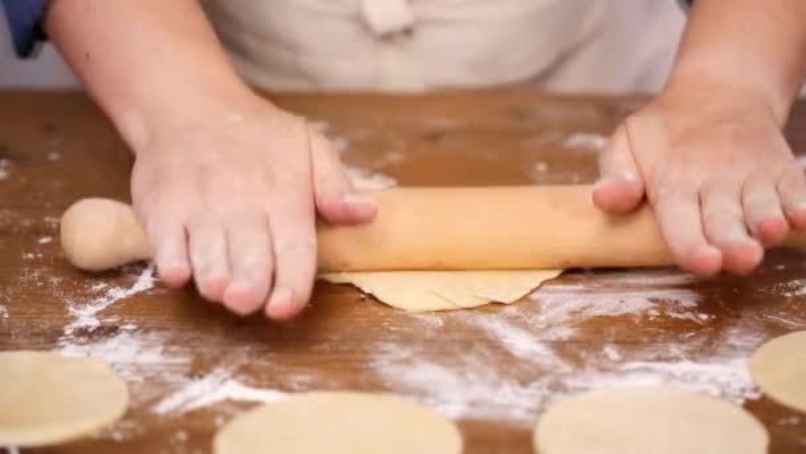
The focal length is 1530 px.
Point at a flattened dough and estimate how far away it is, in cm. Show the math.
Location: (444, 288)
Opposite edges: (320, 278), (561, 270)
Span in the image = √((561 − 320)² + (278 − 270)²) = 241 px
Real span ≈ 10.5 cm
Distance = focal length × real span / span in the image = 1530 × 10.5 / 241 = 66.7 cm
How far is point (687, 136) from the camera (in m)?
0.68
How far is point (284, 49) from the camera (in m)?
0.87
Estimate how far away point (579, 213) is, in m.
0.68
